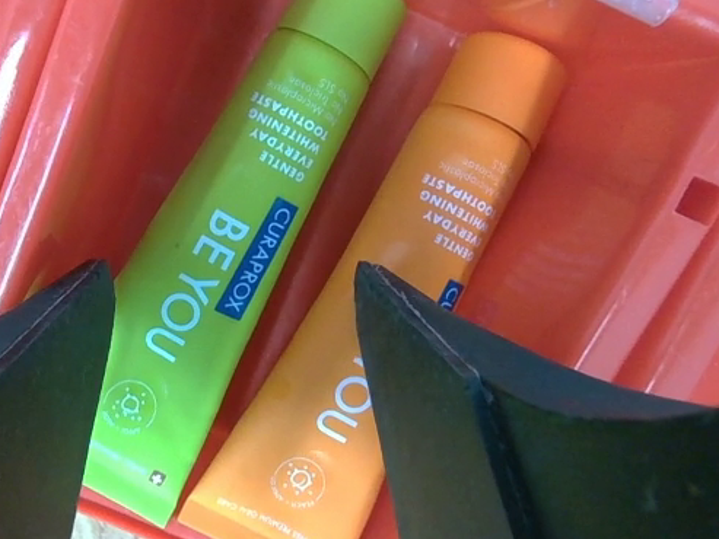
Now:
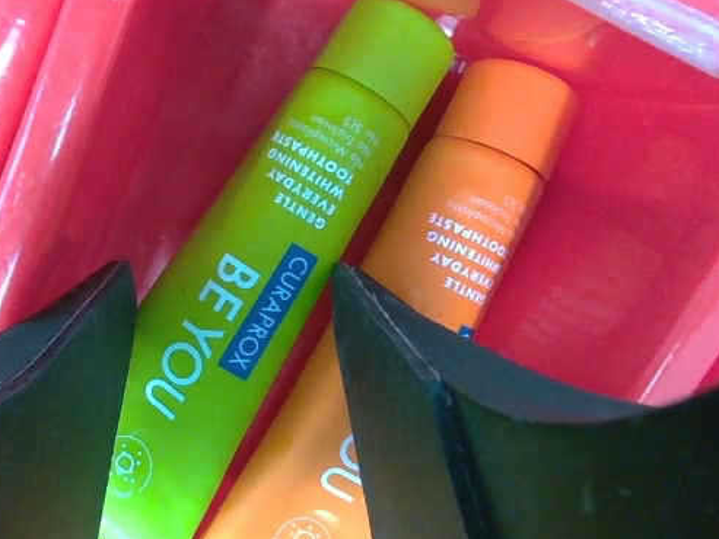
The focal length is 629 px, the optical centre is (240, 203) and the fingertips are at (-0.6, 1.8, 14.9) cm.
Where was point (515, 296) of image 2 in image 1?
[502, 253]
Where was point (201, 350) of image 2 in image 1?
[199, 298]
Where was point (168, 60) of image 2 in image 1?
[179, 37]
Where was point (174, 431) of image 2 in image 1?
[175, 372]
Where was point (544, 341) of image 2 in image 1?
[527, 292]
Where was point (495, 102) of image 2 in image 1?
[485, 72]
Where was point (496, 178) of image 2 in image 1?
[485, 142]
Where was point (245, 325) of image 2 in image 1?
[238, 273]
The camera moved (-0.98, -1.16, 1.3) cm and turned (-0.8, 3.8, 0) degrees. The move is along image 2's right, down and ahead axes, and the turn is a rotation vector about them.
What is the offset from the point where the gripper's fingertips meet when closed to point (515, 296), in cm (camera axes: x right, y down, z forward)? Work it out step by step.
In image 1: (502, 253)
Lens distortion: small
Corrected for the turn = (502, 253) rotated by (0.8, -3.8, 0) degrees = (454, 243)
Parallax in x = 454 − 515 = -61 px
Pixels from centre = 454 − 240 = 214 px
Depth = (focal length × move right − pixels from centre × move ahead) / parallax = (629 × (-0.98) − 214 × 1.3) / (-61) = (-616.42 − 278.2) / (-61) = -894.62 / (-61) = 14.7 cm
Right of the camera = (x − centre x) × depth / focal length = (515 − 240) × 14.7 / 629 = 6.4 cm
Down from the camera = (y − centre y) × depth / focal length = (296 − 203) × 14.7 / 629 = 2.2 cm
From the fingertips = (right, down, depth) − fingertips = (6.4, 2.2, 14.7) − (-0.6, 1.8, 14.9) = (7.0, 0.4, -0.2) cm
Between the fingers? no
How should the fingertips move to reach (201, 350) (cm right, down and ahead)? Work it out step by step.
In image 1: (199, 298)
Lens distortion: small
Corrected for the turn = (199, 298) rotated by (0.8, -3.8, 0) degrees = (157, 290)
Parallax in y = 290 − 350 = -60 px
Pixels from centre = 290 − 203 = 87 px
Depth = (focal length × move down − pixels from centre × move ahead) / parallax = (629 × (-1.16) − 87 × 1.3) / (-60) = (-729.64 − 113.1) / (-60) = -842.74 / (-60) = 14.0 cm
Right of the camera = (x − centre x) × depth / focal length = (201 − 240) × 14.0 / 629 = -0.9 cm
Down from the camera = (y − centre y) × depth / focal length = (350 − 203) × 14.0 / 629 = 3.3 cm
From the fingertips = (right, down, depth) − fingertips = (-0.9, 3.3, 14.0) − (-0.6, 1.8, 14.9) = (-0.3, 1.5, -0.9) cm
Between the fingers? yes
